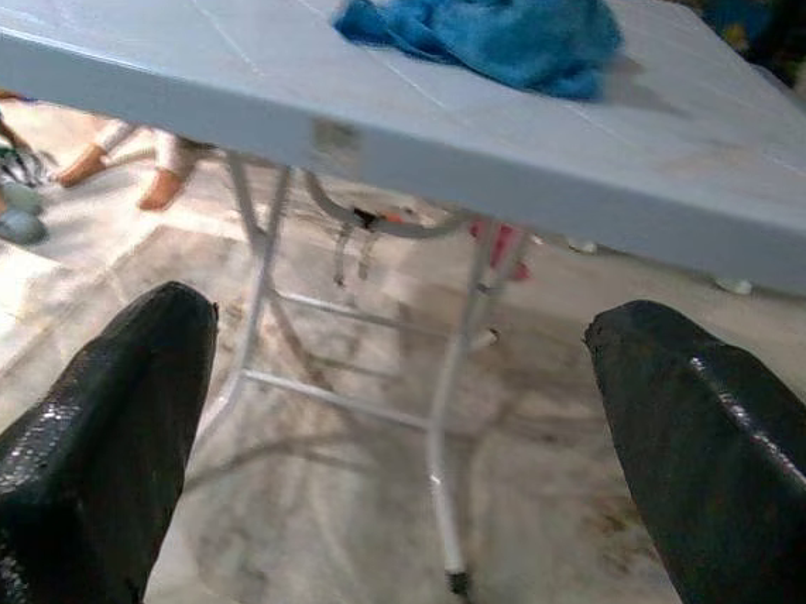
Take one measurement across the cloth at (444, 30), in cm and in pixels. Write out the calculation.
Real span: about 19.6 cm
Endpoints: (338, 30), (618, 30)
Span in pixels = 618 - 338 = 280 px
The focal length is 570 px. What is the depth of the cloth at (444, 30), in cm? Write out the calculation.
Distance from the camera = focal length * real span / span in pixels = 570 * 19.6 / 280 = 39.9 cm
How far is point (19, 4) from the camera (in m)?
0.365
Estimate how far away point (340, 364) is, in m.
1.092
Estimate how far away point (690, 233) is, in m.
0.302
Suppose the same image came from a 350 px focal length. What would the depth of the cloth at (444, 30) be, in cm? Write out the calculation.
Distance from the camera = focal length * real span / span in pixels = 350 * 19.6 / 280 = 24.5 cm
